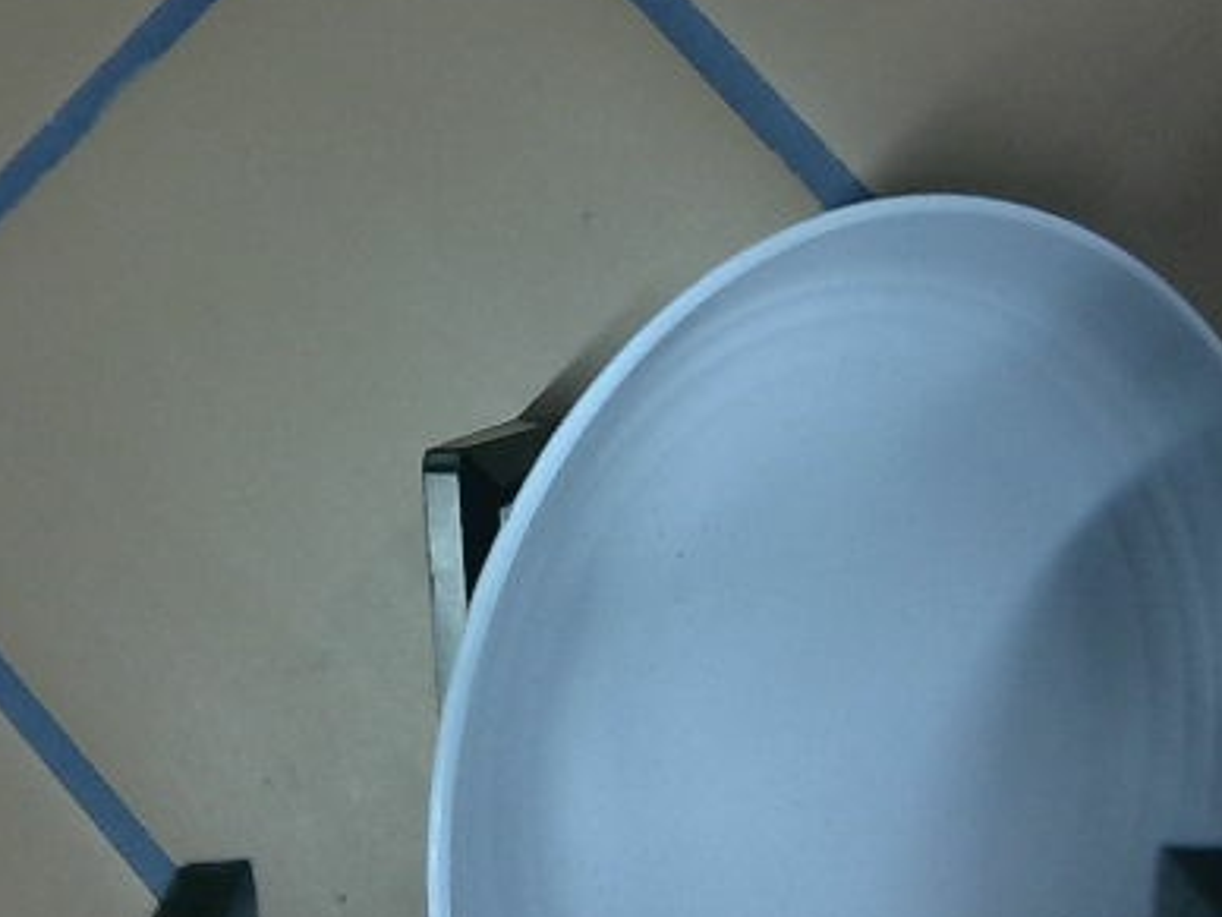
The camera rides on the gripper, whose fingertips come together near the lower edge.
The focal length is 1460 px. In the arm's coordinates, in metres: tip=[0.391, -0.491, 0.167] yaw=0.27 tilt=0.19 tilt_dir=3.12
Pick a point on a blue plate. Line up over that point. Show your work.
Blue plate: pixel (889, 675)
Where the gripper would land: (761, 636)
Offset right in the picture ≈ 0.024 m
Offset up in the picture ≈ -0.010 m
Picture right, in the arm's axes = (cos(yaw), sin(yaw)) = (cos(0.27), sin(0.27)) = (0.964, 0.267)
Picture up, in the arm's axes = (-sin(yaw), cos(yaw)) = (-0.267, 0.964)
Move = offset right × picture right + offset up × picture up = 0.024 × (0.964, 0.267) + (-0.010) × (-0.267, 0.964) = (0.026, -0.003) m
Goal = tip + move = (0.391, -0.491) + (0.026, -0.003) = (0.417, -0.494) m
Length of the move = √(0.026² + (-0.003)²) = 0.026 m
Lined up to begin with (within 0.02 m)? 0.026 ≥ 0.02, so no
